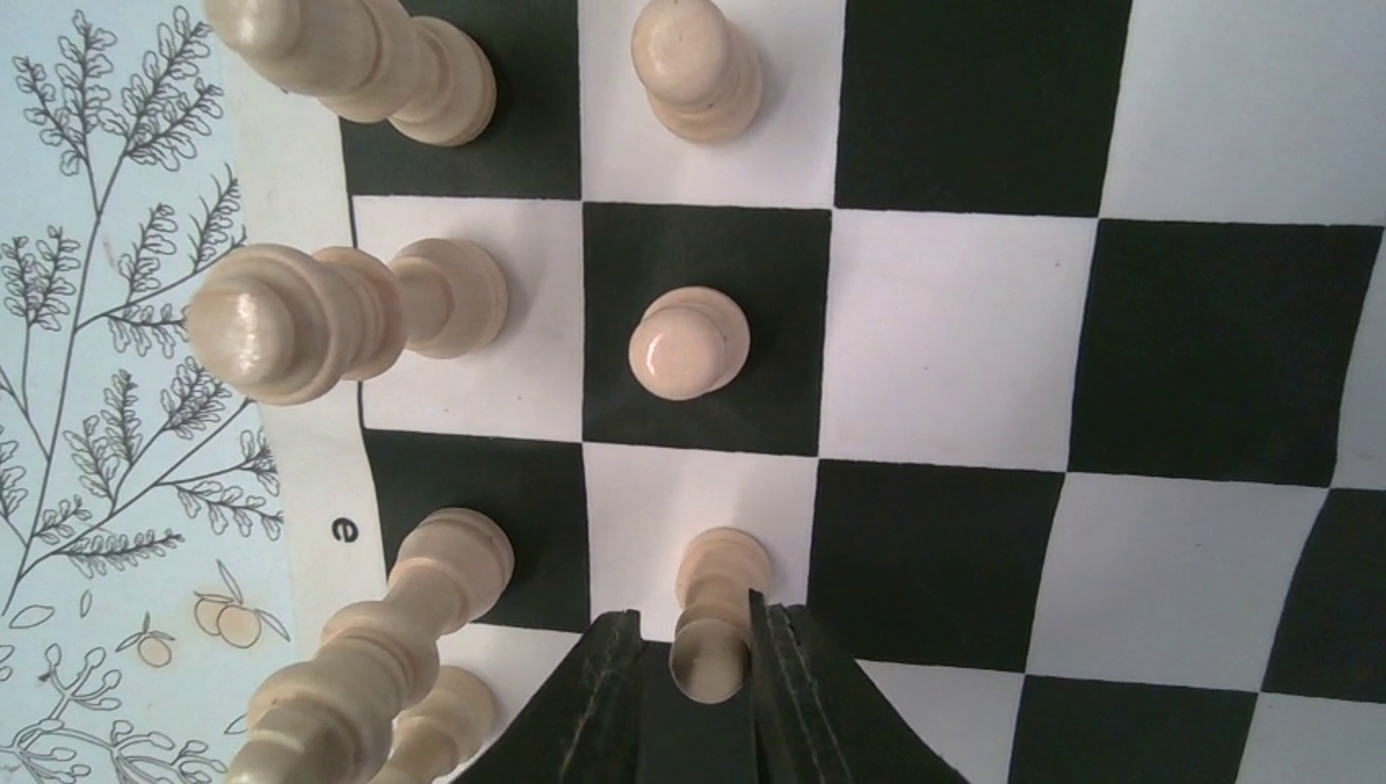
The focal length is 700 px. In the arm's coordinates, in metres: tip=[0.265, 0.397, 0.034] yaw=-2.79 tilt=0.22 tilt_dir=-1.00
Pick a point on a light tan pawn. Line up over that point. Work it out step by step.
Light tan pawn: at (724, 567)
Where the gripper would land: (710, 647)
Offset right in the picture ≈ 0.001 m
Offset up in the picture ≈ 0.004 m
Picture right, in the arm's axes = (cos(yaw), sin(yaw)) = (cos(-2.79), sin(-2.79)) = (-0.939, -0.344)
Picture up, in the arm's axes = (-sin(yaw), cos(yaw)) = (0.344, -0.939)
Move = offset right × picture right + offset up × picture up = 0.001 × (-0.939, -0.344) + 0.004 × (0.344, -0.939) = (0.000, -0.004) m
Goal = tip + move = (0.265, 0.397) + (0.000, -0.004) = (0.265, 0.393) m
Length of the move = √(0.000² + (-0.004)²) = 0.004 m
Lined up before the move (within 0.02 m)? 0.004 < 0.02, so yes
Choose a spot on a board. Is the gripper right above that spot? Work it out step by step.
Board: at (1032, 221)
Where the gripper would land: (710, 647)
Offset right in the picture ≈ 0.046 m
Offset up in the picture ≈ 0.055 m
Picture right, in the arm's axes = (cos(yaw), sin(yaw)) = (cos(-2.79), sin(-2.79)) = (-0.939, -0.344)
Picture up, in the arm's axes = (-sin(yaw), cos(yaw)) = (0.344, -0.939)
Move = offset right × picture right + offset up × picture up = 0.046 × (-0.939, -0.344) + 0.055 × (0.344, -0.939) = (-0.024, -0.067) m
Goal = tip + move = (0.265, 0.397) + (-0.024, -0.067) = (0.241, 0.330) m
Length of the move = √((-0.024)² + (-0.067)²) = 0.071 m
Lined up (within 0.02 m)? 0.071 ≥ 0.02, so no
